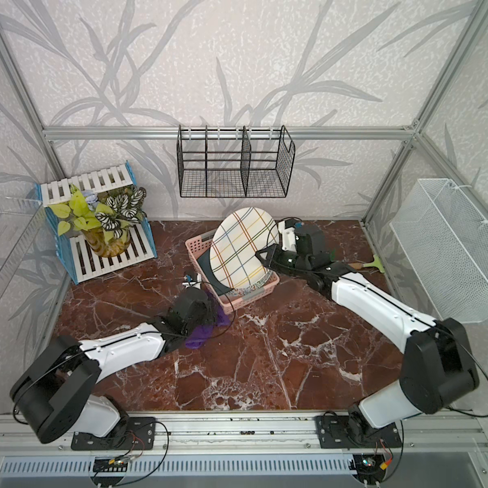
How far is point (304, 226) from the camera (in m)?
0.710
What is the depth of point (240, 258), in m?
0.903
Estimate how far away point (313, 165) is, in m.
1.085
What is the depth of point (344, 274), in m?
0.615
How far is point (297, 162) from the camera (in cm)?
107.1
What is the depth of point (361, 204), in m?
1.223
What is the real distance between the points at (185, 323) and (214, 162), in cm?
62.5
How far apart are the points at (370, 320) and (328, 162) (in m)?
0.698
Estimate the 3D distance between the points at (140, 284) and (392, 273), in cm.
92.8
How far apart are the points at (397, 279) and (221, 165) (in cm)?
76.5
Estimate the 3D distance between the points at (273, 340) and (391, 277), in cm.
55.0
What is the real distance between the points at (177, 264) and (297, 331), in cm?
46.8
